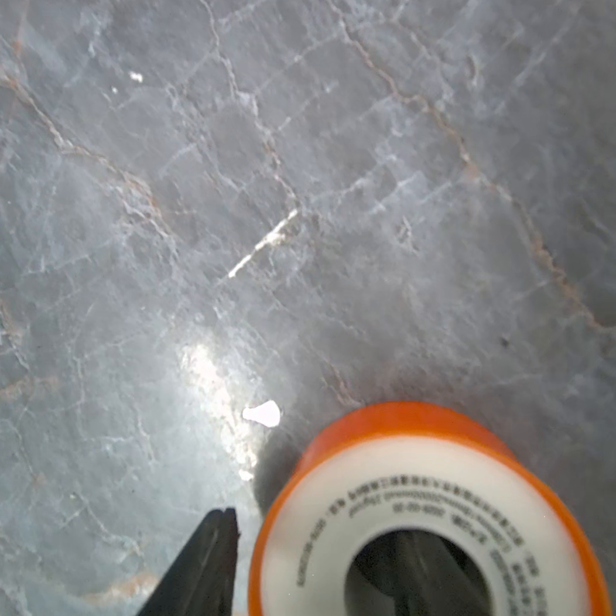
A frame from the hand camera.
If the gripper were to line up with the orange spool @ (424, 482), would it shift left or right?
Right for the orange spool @ (424, 482).
